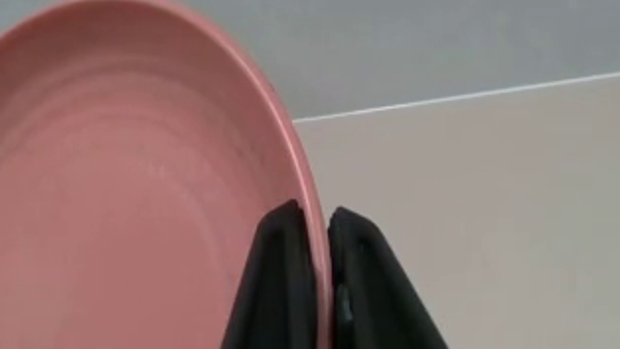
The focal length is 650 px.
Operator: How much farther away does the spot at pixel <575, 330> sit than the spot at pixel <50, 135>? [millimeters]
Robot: About 252 millimetres
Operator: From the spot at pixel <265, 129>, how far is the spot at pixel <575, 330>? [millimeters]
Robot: About 362 millimetres
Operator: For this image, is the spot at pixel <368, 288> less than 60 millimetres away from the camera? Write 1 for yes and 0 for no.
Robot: 0
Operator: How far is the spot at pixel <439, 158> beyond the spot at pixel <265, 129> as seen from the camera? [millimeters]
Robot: About 524 millimetres
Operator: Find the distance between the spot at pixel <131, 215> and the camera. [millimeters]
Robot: About 156 millimetres
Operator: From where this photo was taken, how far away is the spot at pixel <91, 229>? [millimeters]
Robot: About 161 millimetres
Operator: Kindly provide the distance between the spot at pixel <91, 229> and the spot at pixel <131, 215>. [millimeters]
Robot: About 14 millimetres
